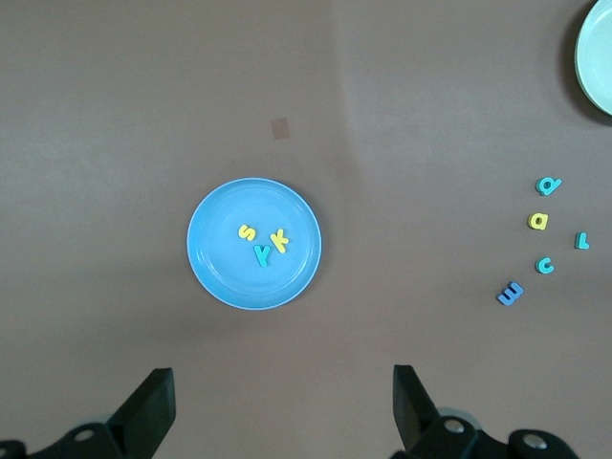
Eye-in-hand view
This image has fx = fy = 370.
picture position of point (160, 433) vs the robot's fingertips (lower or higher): Lower.
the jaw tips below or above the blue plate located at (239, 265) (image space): Below.
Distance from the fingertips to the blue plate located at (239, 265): 41.4 cm.
